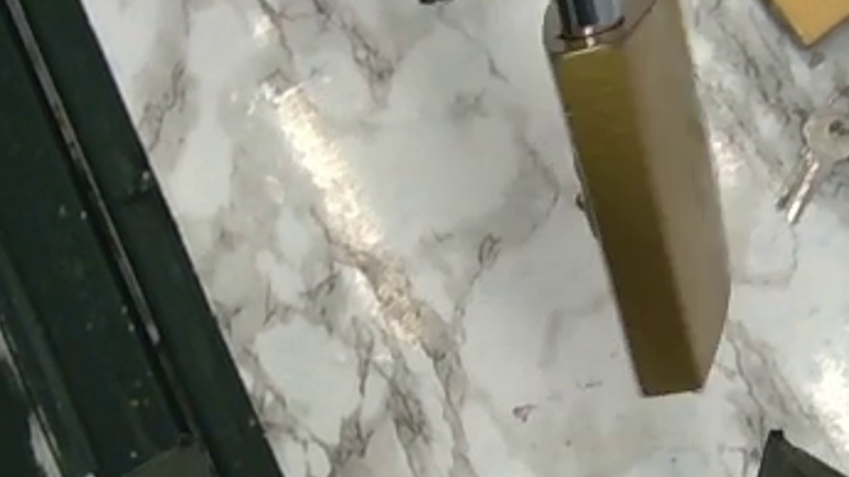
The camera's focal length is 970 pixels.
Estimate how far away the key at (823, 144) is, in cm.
37.9
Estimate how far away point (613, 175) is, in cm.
12.2
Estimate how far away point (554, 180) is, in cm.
40.0
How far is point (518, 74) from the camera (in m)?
0.402
